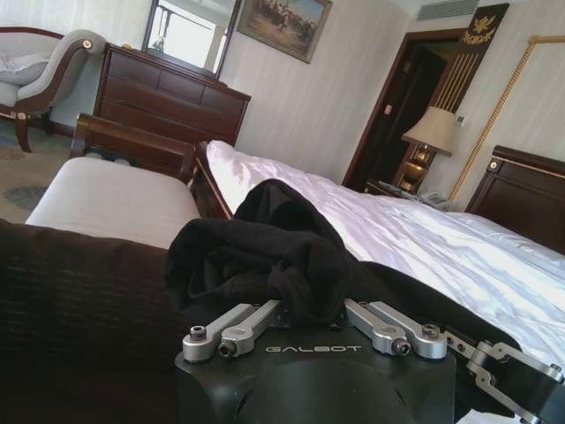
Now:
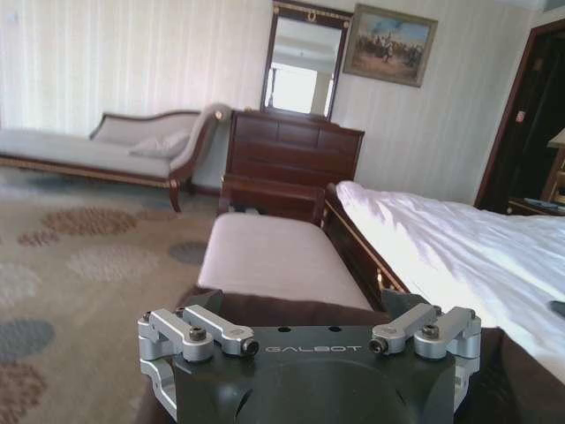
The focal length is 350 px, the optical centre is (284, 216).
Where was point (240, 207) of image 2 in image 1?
[108, 155]
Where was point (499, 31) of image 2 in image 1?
[381, 28]
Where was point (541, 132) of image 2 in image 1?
[401, 126]
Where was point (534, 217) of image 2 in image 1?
[379, 197]
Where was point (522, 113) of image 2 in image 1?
[389, 107]
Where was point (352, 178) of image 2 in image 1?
[234, 142]
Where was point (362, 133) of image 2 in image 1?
[248, 98]
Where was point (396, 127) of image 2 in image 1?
[283, 99]
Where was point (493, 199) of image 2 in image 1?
[358, 180]
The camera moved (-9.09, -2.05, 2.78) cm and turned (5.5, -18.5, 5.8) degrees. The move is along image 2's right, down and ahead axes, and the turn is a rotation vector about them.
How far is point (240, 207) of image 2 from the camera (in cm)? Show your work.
Match in image 1: (108, 155)
Lens distortion: small
Without the rotation = (108, 155) rotated by (-5.5, 18.5, -5.8) degrees = (232, 204)
Parallax in x = 232 - 240 = -8 px, too small to triangulate
Estimated depth ≈ 305.7 cm
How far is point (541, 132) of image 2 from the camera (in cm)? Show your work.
Match in image 1: (401, 126)
Lens distortion: small
Without the rotation = (401, 126) rotated by (-5.5, 18.5, -5.8) degrees = (532, 129)
Parallax in x = 532 - 541 = -9 px, too small to triangulate
Estimated depth ≈ 344.1 cm
